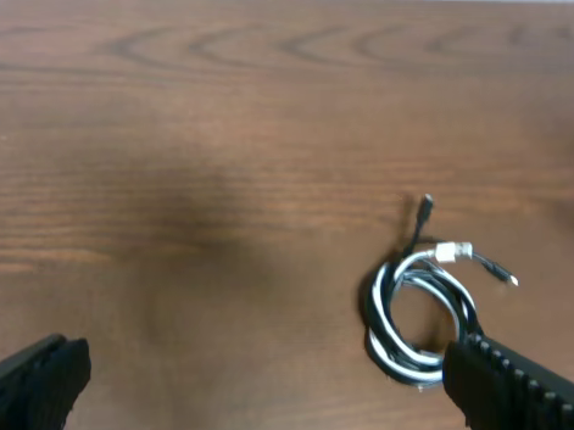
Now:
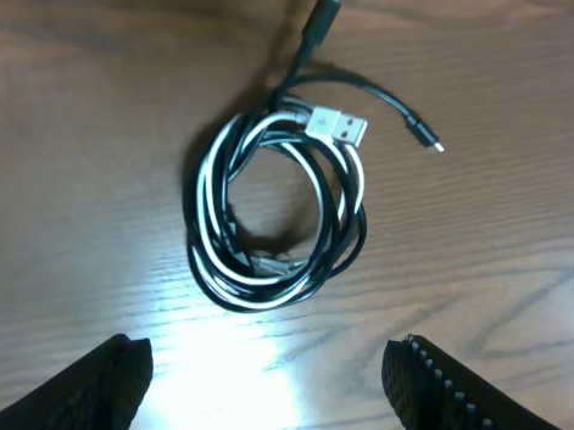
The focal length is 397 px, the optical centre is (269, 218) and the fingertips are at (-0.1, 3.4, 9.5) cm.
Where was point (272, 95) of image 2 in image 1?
[404, 251]
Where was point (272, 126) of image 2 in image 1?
[411, 264]
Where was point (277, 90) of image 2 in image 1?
[407, 249]
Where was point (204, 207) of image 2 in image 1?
[381, 308]
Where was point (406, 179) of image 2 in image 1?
[500, 305]
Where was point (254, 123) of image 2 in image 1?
[400, 262]
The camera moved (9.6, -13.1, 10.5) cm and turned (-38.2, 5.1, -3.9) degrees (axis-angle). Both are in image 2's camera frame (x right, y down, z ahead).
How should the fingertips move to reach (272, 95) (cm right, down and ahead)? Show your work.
Same point in image 1: (404, 251)
Lens distortion: small
Without the rotation = (404, 251) rotated by (38.2, -5.1, 3.9) degrees = (392, -30)
Shift in y = -30 - 95 = -125 px
Pixels from centre = -30 - 218 = -248 px
Depth = (focal length * move down - pixels from centre * move ahead) / shift = (397 * (-13.1) - (-248) * 10.5) / (-125) = (-5200.7 - (-2604)) / (-125) = -2596.7 / (-125) = 20.8 cm
Right of the camera = (x - centre x) * depth / focal length = (272 - 269) * 20.8 / 397 = 0.2 cm
Down from the camera = (y - centre y) * depth / focal length = (95 - 218) * 20.8 / 397 = -6.4 cm
From the fingertips = (right, down, depth) - fingertips = (0.2, -6.4, 20.8) - (-0.1, 3.4, 9.5) = (0.3, -9.8, 11.3) cm
Between the fingers? no
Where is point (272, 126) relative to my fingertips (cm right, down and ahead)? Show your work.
Same point in image 1: (411, 264)
Lens distortion: small
Without the rotation = (411, 264) rotated by (38.2, -5.1, 3.9) degrees = (396, -12)
Shift in y = -12 - 126 = -138 px
Pixels from centre = -12 - 218 = -230 px
Depth = (focal length * move down - pixels from centre * move ahead) / shift = (397 * (-13.1) - (-230) * 10.5) / (-138) = (-5200.7 - (-2415)) / (-138) = -2785.7 / (-138) = 20.2 cm
Right of the camera = (x - centre x) * depth / focal length = (272 - 269) * 20.2 / 397 = 0.2 cm
Down from the camera = (y - centre y) * depth / focal length = (126 - 218) * 20.2 / 397 = -4.7 cm
From the fingertips = (right, down, depth) - fingertips = (0.2, -4.7, 20.2) - (-0.1, 3.4, 9.5) = (0.3, -8.1, 10.7) cm
Between the fingers? no
